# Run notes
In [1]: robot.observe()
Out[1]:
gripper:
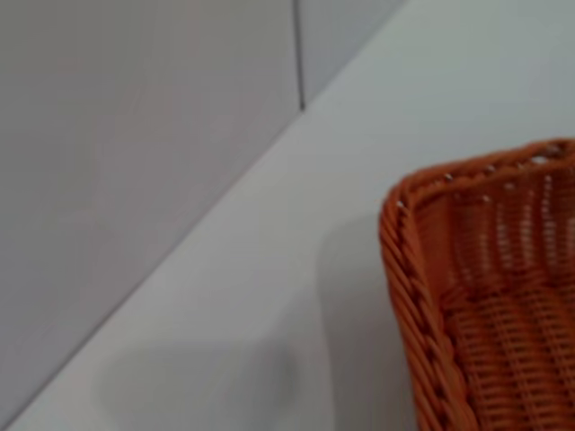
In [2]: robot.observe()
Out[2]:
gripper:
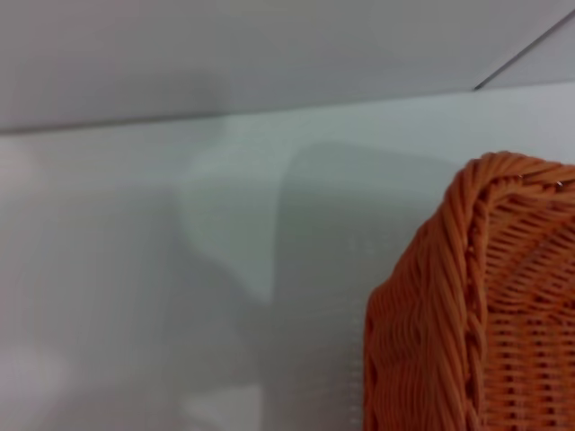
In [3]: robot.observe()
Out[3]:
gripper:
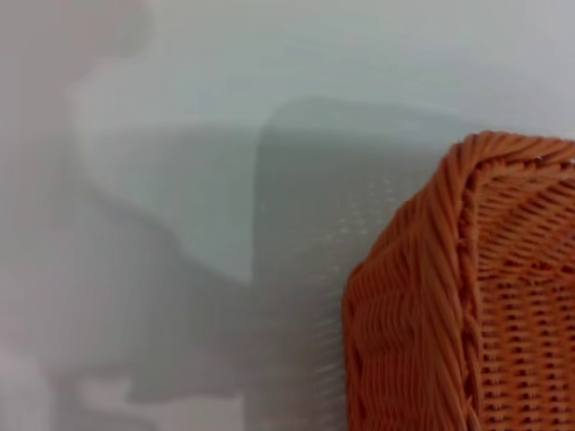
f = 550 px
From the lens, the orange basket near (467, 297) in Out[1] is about 32.8 cm away.
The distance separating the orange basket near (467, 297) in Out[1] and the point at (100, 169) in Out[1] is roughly 22.1 cm.
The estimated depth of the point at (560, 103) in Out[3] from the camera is 35.8 cm.
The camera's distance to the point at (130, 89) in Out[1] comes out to 27.0 cm.
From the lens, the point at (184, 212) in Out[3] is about 24.3 cm away.
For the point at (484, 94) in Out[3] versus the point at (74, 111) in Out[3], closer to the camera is the point at (74, 111) in Out[3].
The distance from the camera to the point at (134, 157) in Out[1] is 29.5 cm.
